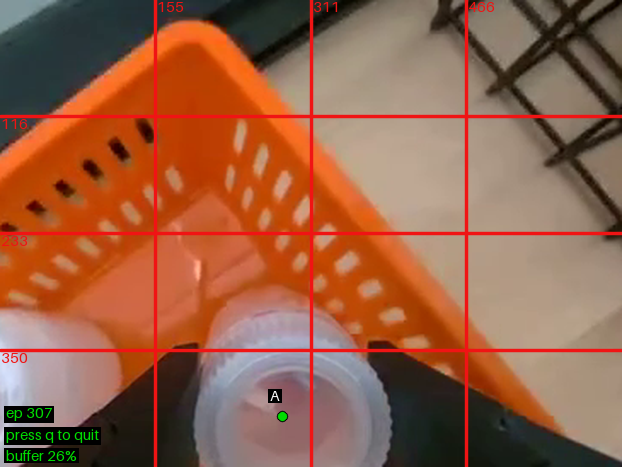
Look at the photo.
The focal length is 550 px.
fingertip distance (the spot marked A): 2 cm
